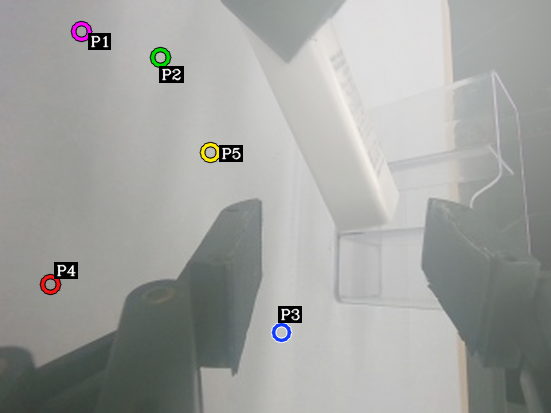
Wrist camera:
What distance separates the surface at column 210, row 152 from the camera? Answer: 7 inches
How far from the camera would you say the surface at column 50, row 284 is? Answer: 5 inches
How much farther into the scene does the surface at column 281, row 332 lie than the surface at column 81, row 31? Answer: 2 inches
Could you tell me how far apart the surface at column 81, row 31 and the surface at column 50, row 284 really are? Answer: 4 inches
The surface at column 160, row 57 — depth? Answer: 7 inches
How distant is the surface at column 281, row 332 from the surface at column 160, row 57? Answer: 6 inches
